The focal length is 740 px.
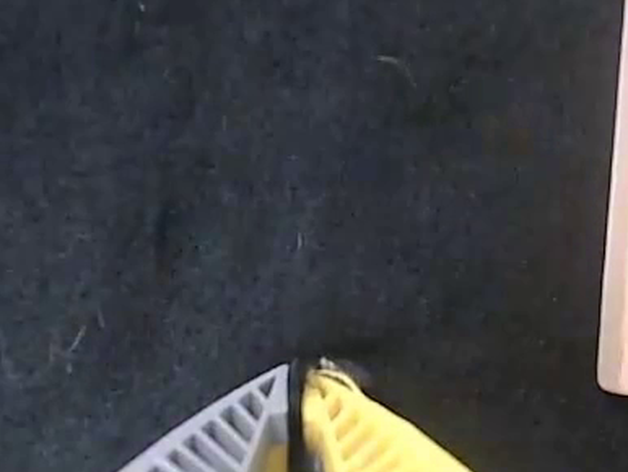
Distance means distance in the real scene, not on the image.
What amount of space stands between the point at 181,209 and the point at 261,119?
23 millimetres

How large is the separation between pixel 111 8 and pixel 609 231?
10.3 centimetres

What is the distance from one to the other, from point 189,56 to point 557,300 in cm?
8.4

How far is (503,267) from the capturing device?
0.460ft

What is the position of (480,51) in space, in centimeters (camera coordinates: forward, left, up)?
(14.1, -3.1, 3.5)

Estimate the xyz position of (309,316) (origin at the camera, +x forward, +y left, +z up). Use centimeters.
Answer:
(14.3, 0.1, -1.6)

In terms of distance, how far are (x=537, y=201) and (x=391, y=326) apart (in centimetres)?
3.7

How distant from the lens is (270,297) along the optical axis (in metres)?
0.143

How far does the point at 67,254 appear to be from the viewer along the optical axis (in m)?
0.145

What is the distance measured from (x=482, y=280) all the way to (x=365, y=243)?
2.4cm

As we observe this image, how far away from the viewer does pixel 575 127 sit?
140mm

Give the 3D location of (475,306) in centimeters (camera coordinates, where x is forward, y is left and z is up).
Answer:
(14.1, -3.1, -1.4)

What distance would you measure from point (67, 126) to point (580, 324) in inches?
4.14

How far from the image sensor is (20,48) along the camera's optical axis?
5.74 inches

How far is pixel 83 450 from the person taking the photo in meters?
0.145

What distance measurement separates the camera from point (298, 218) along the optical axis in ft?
0.468

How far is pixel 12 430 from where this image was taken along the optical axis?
146 millimetres

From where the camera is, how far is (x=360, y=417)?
0.381 feet
